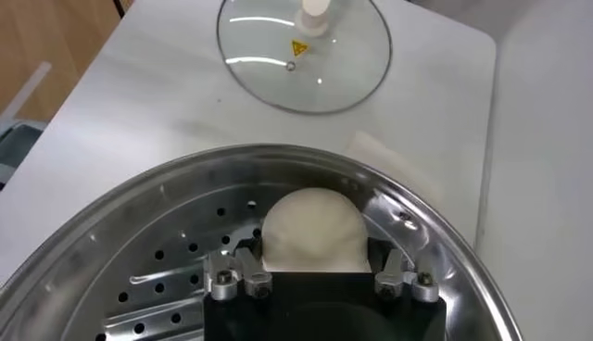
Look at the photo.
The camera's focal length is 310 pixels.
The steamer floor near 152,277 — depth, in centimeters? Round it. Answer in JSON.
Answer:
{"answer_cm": 22}
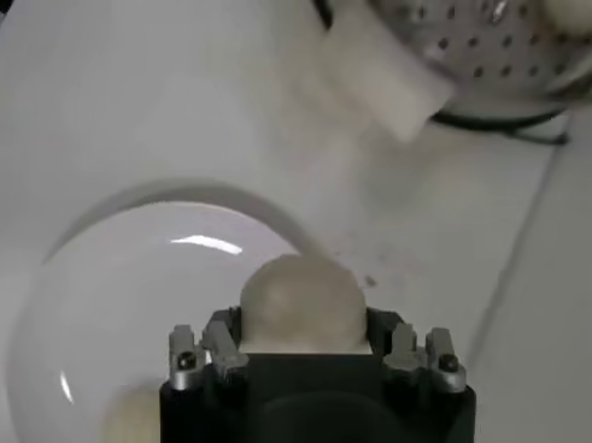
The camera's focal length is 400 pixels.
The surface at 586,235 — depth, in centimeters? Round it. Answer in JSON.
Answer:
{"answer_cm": 42}
